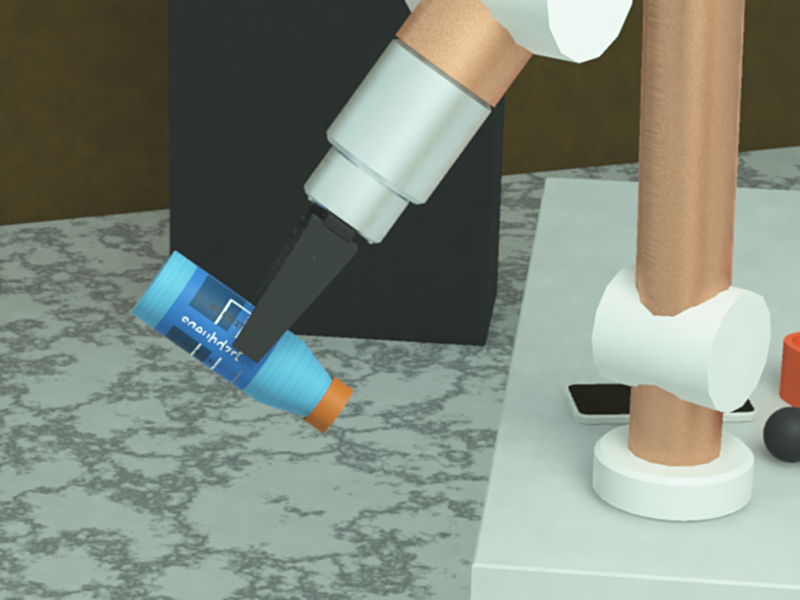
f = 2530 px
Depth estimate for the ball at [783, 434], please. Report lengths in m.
1.90 metres.
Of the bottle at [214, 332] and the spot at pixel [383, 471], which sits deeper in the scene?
The spot at pixel [383, 471].
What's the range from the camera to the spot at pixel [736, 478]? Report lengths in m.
1.81 metres.
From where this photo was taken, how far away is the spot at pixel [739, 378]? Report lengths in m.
1.80 metres.
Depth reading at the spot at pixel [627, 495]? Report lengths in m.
1.82 metres.
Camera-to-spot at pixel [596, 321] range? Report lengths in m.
1.81 metres.
